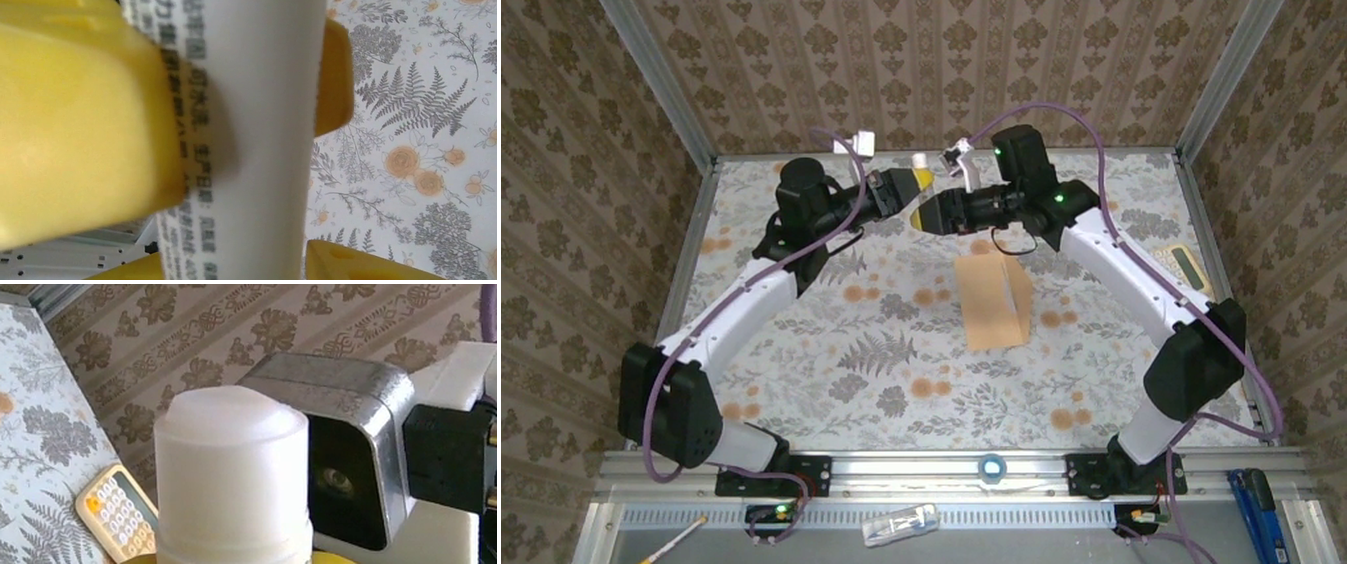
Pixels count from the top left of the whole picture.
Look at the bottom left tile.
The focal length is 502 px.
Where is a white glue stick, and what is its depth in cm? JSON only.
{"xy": [232, 515], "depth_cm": 6.9}
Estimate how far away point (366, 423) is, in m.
0.100
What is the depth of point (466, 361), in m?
0.121
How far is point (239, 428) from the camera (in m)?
0.068
